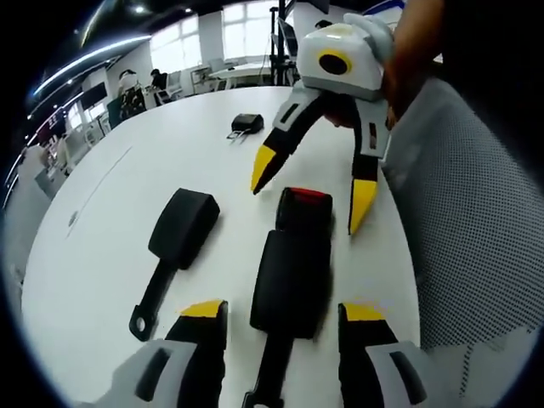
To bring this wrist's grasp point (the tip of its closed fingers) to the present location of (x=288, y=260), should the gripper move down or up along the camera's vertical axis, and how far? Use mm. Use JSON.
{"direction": "up", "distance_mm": 27}

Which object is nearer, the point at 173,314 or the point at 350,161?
the point at 173,314

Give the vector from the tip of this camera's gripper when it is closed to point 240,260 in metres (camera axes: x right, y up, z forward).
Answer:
(-0.039, 0.019, 0.039)

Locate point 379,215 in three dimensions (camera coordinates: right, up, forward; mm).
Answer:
(113, 1, 183)

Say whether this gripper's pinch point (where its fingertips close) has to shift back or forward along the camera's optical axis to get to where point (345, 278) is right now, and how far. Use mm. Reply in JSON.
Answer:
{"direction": "forward", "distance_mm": 27}

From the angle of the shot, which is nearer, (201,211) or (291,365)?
(291,365)

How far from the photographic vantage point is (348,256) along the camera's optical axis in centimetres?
15.5

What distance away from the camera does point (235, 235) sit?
0.560 ft

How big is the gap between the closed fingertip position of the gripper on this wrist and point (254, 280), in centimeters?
3.8

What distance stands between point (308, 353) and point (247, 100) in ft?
1.847

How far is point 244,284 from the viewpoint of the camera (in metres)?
0.142

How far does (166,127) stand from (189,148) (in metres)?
0.207

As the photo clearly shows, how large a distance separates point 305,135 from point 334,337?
0.961ft

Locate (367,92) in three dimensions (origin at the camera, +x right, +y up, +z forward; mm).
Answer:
(76, 108, 115)

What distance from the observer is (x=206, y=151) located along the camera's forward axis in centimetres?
26.7

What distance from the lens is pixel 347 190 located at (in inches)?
8.09

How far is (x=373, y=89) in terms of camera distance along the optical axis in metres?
0.107

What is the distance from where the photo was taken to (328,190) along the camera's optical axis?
0.205 m

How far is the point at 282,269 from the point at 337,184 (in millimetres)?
138

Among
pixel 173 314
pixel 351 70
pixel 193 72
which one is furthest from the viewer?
pixel 193 72

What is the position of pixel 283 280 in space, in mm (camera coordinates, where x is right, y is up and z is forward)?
(2, -43, 116)

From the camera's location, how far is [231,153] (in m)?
0.258

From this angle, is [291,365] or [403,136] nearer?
[291,365]

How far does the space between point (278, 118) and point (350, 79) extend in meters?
0.083

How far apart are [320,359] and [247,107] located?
49.9 centimetres

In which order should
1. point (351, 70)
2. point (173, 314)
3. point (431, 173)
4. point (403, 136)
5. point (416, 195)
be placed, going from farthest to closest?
point (403, 136) → point (416, 195) → point (431, 173) → point (173, 314) → point (351, 70)

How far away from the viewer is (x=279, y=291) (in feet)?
0.370
